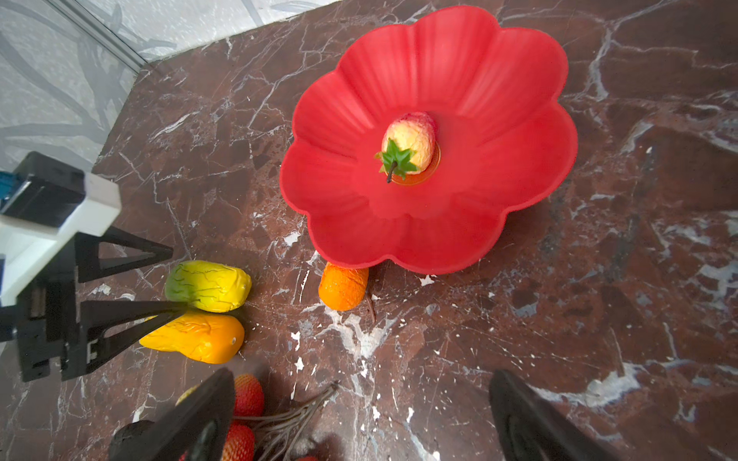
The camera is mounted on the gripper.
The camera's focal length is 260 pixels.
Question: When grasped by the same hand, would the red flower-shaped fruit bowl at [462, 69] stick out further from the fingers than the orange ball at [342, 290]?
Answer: Yes

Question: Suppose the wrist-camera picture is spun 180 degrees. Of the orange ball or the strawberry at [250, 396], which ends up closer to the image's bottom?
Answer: The orange ball

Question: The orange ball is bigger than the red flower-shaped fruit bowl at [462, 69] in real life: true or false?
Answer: False

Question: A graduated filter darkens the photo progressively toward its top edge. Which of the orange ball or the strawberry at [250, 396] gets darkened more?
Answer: The orange ball

